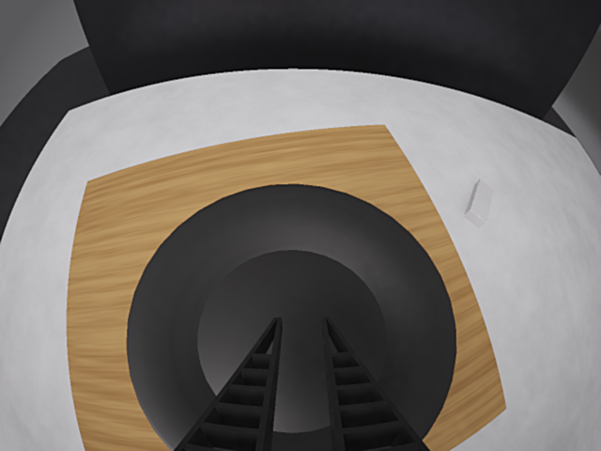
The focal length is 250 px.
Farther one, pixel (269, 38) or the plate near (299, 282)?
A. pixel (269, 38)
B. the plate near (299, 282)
A. pixel (269, 38)
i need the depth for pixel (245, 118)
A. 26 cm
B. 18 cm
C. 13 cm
A. 26 cm
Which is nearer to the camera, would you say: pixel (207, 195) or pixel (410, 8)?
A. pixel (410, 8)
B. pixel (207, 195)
B. pixel (207, 195)
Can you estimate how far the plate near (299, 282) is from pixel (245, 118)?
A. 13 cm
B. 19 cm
B. 19 cm
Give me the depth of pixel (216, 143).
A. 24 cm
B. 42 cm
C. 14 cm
A. 24 cm
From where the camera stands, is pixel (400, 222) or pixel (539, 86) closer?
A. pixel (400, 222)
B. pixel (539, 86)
A. pixel (400, 222)
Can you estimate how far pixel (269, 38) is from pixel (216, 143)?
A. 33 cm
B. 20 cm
A. 33 cm
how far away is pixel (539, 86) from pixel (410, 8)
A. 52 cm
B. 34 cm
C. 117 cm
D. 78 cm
A. 52 cm
